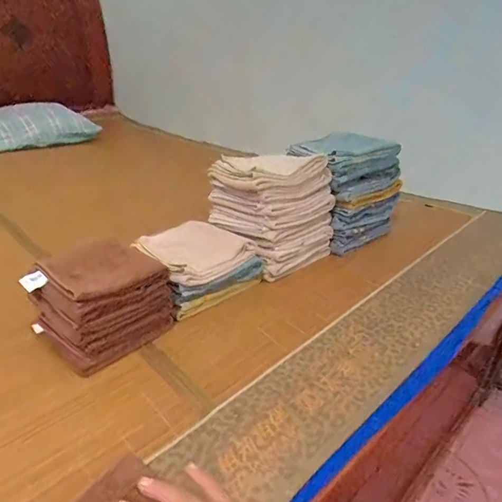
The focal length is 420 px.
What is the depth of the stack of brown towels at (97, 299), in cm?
60.2
